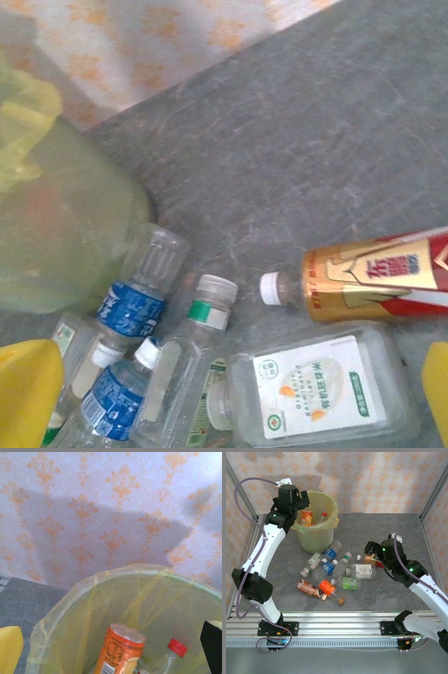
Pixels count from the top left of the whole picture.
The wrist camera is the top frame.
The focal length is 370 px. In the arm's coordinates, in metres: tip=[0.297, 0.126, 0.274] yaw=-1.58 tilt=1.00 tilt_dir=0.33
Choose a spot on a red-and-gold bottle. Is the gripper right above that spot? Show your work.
Red-and-gold bottle: at (396, 274)
Spot straight below the gripper: (375, 388)
Error right in the picture ≈ 0.029 m
Error up in the picture ≈ 0.076 m
Picture right, in the arm's axes = (cos(yaw), sin(yaw)) = (cos(-1.58), sin(-1.58)) = (-0.009, -1.000)
Picture up, in the arm's axes = (-sin(yaw), cos(yaw)) = (1.000, -0.009)
Move = error right × picture right + error up × picture up = 0.029 × (-0.009, -1.000) + 0.076 × (1.000, -0.009) = (0.076, -0.030) m
New position = tip + move = (0.297, 0.126) + (0.076, -0.030) = (0.373, 0.096) m
Distance to move = √(0.076² + (-0.030)²) = 0.082 m
Lined up (within 0.02 m)? 0.082 ≥ 0.02, so no
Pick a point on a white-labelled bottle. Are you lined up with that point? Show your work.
White-labelled bottle: at (318, 388)
Spot straight below the gripper: (375, 388)
Error right in the picture ≈ -0.042 m
Error up in the picture ≈ 0.001 m
Picture right, in the arm's axes = (cos(yaw), sin(yaw)) = (cos(-1.58), sin(-1.58)) = (-0.009, -1.000)
Picture up, in the arm's axes = (-sin(yaw), cos(yaw)) = (1.000, -0.009)
Move = error right × picture right + error up × picture up = -0.042 × (-0.009, -1.000) + 0.001 × (1.000, -0.009) = (0.001, 0.042) m
New position = tip + move = (0.297, 0.126) + (0.001, 0.042) = (0.298, 0.168) m
Distance to move = √(0.001² + 0.042²) = 0.042 m
Lined up (within 0.02 m)? 0.042 ≥ 0.02, so no
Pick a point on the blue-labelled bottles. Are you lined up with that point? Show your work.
Blue-labelled bottles: at (135, 303)
Spot straight below the gripper: (375, 388)
Error right in the picture ≈ -0.228 m
Error up in the picture ≈ 0.084 m
Picture right, in the arm's axes = (cos(yaw), sin(yaw)) = (cos(-1.58), sin(-1.58)) = (-0.009, -1.000)
Picture up, in the arm's axes = (-sin(yaw), cos(yaw)) = (1.000, -0.009)
Move = error right × picture right + error up × picture up = -0.228 × (-0.009, -1.000) + 0.084 × (1.000, -0.009) = (0.086, 0.227) m
New position = tip + move = (0.297, 0.126) + (0.086, 0.227) = (0.383, 0.353) m
Distance to move = √(0.086² + 0.227²) = 0.243 m
Lined up (within 0.02 m)? 0.243 ≥ 0.02, so no
